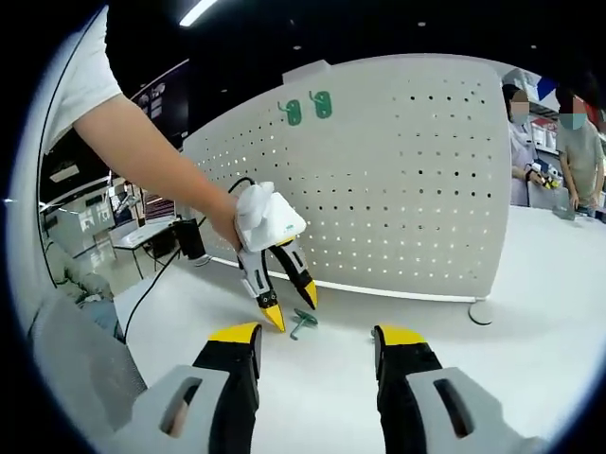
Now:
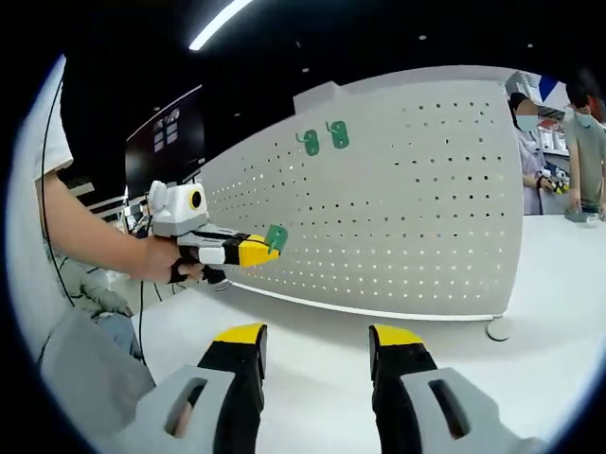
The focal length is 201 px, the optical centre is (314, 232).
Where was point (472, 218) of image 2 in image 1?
[458, 195]
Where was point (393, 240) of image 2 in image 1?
[378, 214]
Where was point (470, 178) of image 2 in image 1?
[456, 155]
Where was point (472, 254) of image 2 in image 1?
[457, 233]
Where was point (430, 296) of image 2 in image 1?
[412, 273]
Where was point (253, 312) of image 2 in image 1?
[235, 289]
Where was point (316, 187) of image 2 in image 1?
[298, 157]
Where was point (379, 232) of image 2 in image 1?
[364, 205]
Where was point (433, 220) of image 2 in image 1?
[418, 195]
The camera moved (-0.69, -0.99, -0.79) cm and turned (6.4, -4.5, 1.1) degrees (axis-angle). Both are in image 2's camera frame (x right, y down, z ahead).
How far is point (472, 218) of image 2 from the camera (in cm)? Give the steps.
Match in image 1: (458, 195)
Lens distortion: too large to triangulate
Depth by eye: about 21.2 cm
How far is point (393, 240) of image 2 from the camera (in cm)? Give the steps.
Match in image 1: (378, 214)
Lens distortion: small
Corrected for the turn = (378, 214) rotated by (-6.4, 4.5, -1.1) degrees = (395, 235)
Shift in y = 235 - 240 = -5 px, too small to triangulate
Depth by eye: about 28.6 cm
